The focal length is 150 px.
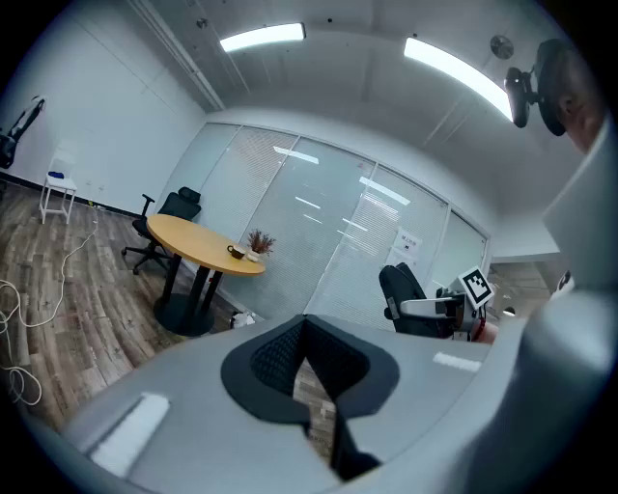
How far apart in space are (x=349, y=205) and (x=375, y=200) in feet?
1.07

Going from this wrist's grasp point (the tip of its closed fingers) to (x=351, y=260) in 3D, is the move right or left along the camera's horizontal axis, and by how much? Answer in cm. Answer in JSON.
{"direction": "right", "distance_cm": 47.9}

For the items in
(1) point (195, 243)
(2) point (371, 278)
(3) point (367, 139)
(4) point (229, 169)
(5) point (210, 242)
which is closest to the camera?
(1) point (195, 243)

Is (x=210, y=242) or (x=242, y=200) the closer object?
(x=210, y=242)

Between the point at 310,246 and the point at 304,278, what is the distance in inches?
14.13

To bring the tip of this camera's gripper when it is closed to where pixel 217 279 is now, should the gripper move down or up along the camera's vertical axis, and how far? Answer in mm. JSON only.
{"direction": "down", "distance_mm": 285}

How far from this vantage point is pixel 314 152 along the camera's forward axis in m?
1.74

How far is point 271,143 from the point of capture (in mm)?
1836

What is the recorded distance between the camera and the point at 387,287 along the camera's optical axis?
0.24 metres

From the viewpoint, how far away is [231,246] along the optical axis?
1.04 metres

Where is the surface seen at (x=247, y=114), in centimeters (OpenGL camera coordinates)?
(-105.2, 231.8, -196.0)

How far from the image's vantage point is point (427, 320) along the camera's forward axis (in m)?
0.18

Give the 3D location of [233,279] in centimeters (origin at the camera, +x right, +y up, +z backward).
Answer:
(-92.2, -43.4, -168.3)

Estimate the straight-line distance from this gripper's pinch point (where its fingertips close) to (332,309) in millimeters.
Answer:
1562

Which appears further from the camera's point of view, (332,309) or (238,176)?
(238,176)

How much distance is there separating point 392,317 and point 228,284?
6.210ft

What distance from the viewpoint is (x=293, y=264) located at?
5.276ft

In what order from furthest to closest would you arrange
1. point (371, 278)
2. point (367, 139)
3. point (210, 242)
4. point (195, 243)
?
point (367, 139)
point (371, 278)
point (210, 242)
point (195, 243)

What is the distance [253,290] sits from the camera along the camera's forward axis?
5.361 feet

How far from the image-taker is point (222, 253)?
93.7cm

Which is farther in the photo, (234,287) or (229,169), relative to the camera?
(229,169)

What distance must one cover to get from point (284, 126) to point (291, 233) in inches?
66.04

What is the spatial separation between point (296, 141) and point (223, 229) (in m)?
1.57

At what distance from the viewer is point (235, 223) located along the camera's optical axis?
1751mm

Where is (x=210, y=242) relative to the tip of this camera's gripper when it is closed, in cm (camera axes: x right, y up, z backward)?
(-75.8, 6.9, -89.7)

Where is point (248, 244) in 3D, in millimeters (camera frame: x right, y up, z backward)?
(-708, 1, -1694)

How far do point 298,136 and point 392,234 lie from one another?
1811 mm
